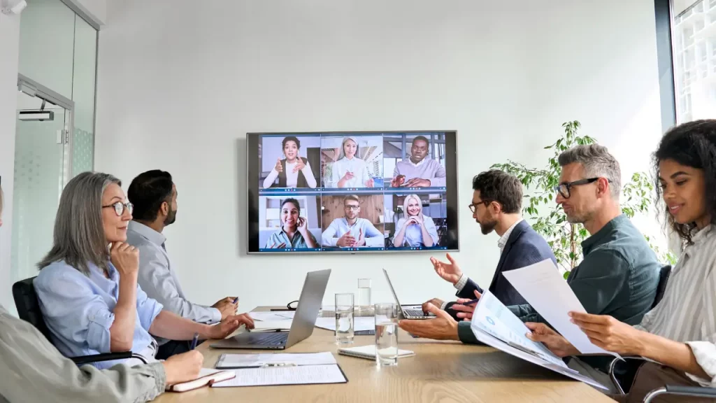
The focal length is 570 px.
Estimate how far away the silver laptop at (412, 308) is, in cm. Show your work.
Endpoints: (382, 269), (434, 317)
True size ≈ 31.5 cm
Size in the image = √((434 − 382)² + (317 − 269)²) = 71 px
Distance = focal length × true size ÷ size in the image = 570 × 31.5 ÷ 71 = 252.9 cm
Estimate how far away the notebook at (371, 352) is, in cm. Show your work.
Endpoints: (339, 348), (405, 357)
True size ≈ 19.5 cm
Size in the image = √((405 − 339)² + (357 − 348)²) = 67 px
Distance = focal length × true size ÷ size in the image = 570 × 19.5 ÷ 67 = 165.9 cm
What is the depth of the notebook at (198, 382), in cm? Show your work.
Endpoints: (166, 389), (232, 370)
True size ≈ 15.9 cm
Size in the image = √((232 − 166)² + (389 − 370)²) = 69 px
Distance = focal length × true size ÷ size in the image = 570 × 15.9 ÷ 69 = 131.3 cm
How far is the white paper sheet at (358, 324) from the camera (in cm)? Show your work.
Endpoints: (315, 324), (374, 324)
True size ≈ 24.5 cm
Size in the image = 374 − 315 = 59 px
Distance = focal length × true size ÷ size in the image = 570 × 24.5 ÷ 59 = 236.7 cm
